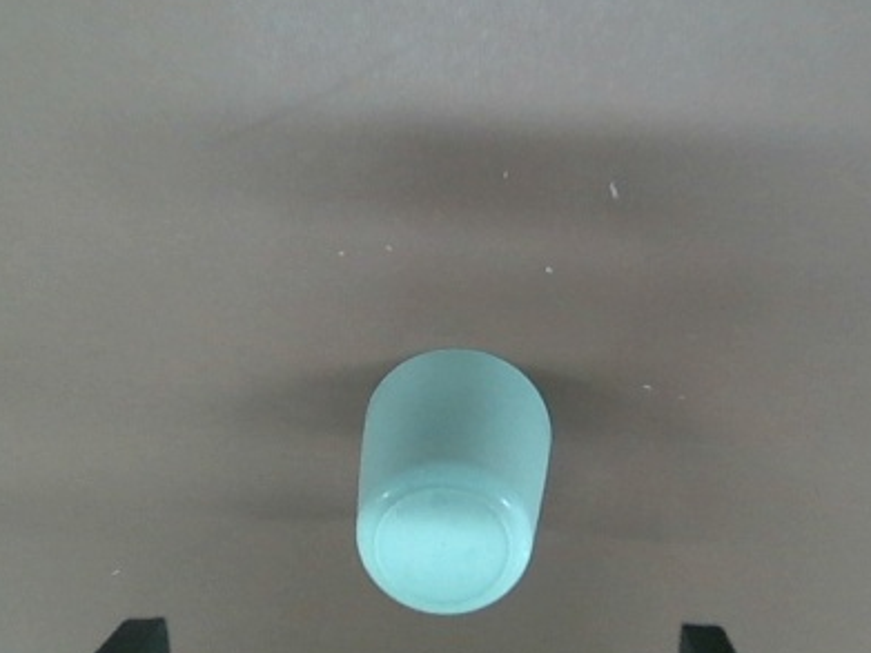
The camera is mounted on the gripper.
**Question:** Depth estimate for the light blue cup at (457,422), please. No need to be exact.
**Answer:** approx. 30 cm

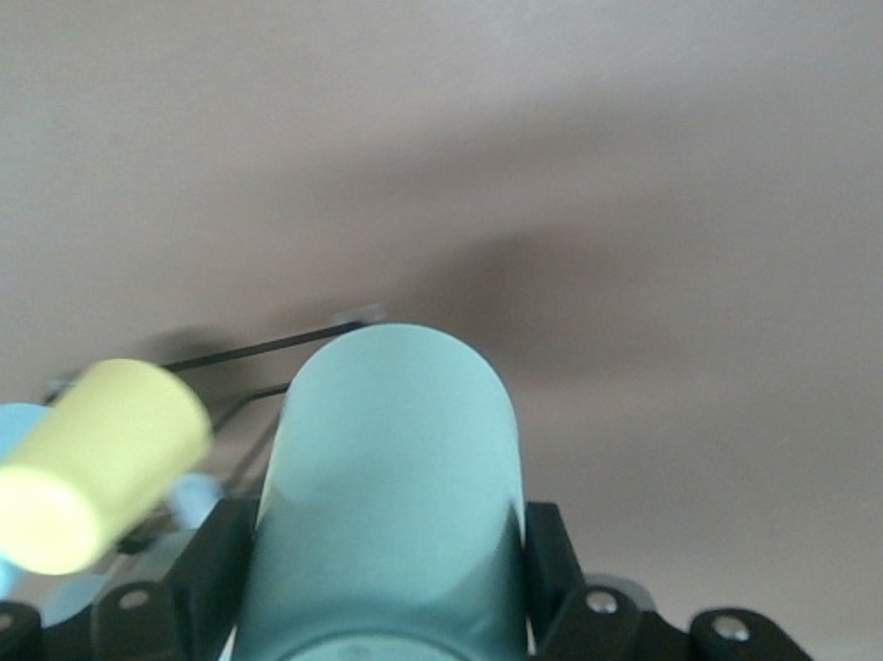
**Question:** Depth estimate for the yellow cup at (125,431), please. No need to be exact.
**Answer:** approx. 32 cm

